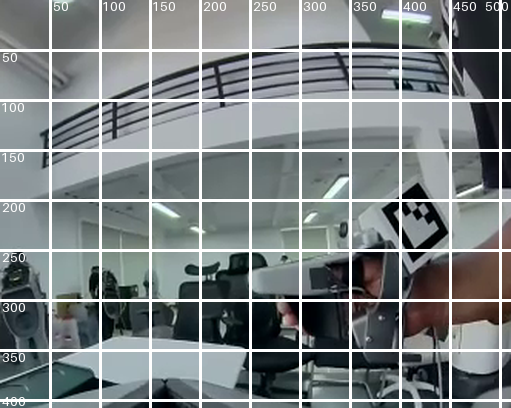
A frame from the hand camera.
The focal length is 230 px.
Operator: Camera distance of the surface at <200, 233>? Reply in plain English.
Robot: Approximately 7.03 m.
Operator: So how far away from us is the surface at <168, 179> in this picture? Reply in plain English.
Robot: It's roughly 3.91 m from the lens.
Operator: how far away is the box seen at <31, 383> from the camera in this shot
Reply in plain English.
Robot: The camera is 0.22 m from the box seen at <31, 383>.
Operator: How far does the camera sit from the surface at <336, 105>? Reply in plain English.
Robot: It's 2.80 m away.
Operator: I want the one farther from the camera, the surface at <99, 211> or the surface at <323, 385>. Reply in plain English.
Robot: The surface at <99, 211> is more distant.
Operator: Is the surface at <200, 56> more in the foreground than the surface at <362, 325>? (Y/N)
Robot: N
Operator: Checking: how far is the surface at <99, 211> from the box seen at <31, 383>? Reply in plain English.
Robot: It's about 5.47 m.
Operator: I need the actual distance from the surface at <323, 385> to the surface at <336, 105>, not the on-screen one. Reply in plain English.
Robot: I'd say 2.86 m.
